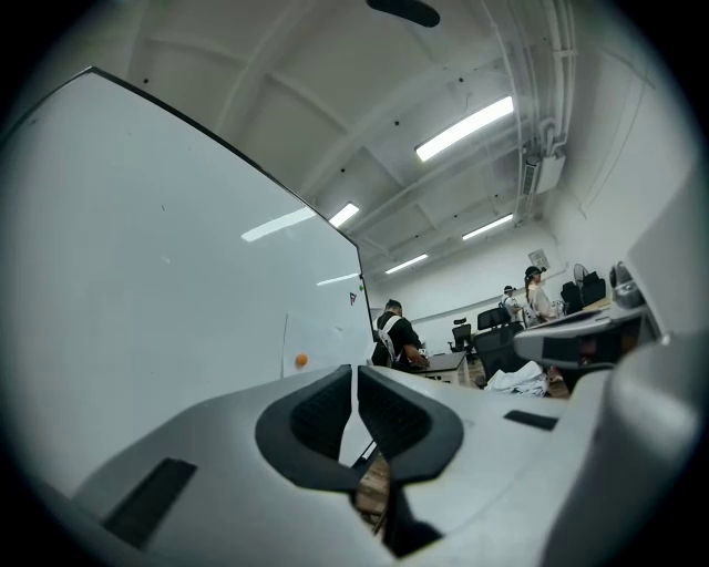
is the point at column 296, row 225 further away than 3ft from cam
No.
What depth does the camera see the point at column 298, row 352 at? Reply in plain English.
About 1.2ft.
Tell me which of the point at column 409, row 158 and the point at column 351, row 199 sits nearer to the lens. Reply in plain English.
the point at column 409, row 158
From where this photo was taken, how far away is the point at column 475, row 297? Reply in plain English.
It's about 13.0ft away.
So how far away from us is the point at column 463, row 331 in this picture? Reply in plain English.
Maybe 11.8ft.
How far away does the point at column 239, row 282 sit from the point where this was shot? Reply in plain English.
Close to 1.0ft.
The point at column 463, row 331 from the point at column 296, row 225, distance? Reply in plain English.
Straight line: 14.6ft.
